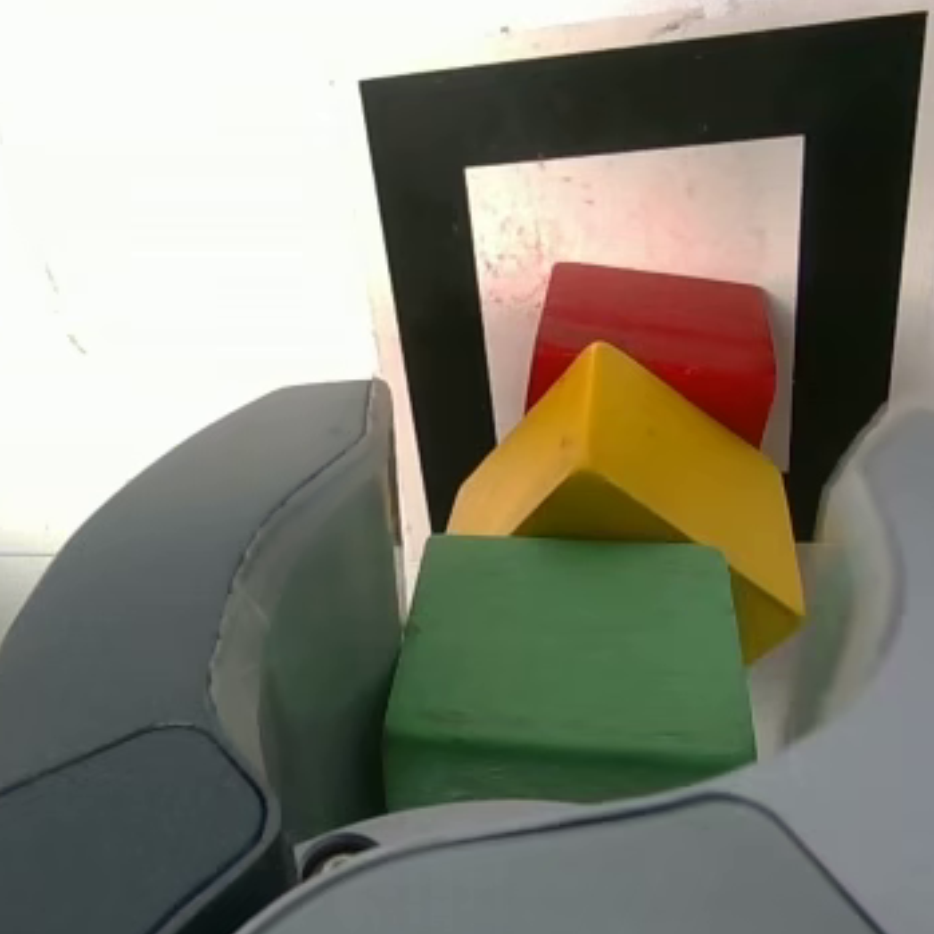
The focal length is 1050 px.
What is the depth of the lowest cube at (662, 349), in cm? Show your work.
Actual size ≈ 4.0 cm
Edge pixels: (539, 329), (777, 369)
Size in pixels = √((777 − 539)² + (369 − 329)²) = 241 px
Depth = focal length × actual size / size in pixels = 1050 × 4.0 / 241 = 17.4 cm
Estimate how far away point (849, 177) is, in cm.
18.8
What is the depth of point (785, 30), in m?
0.177
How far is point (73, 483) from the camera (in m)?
0.266
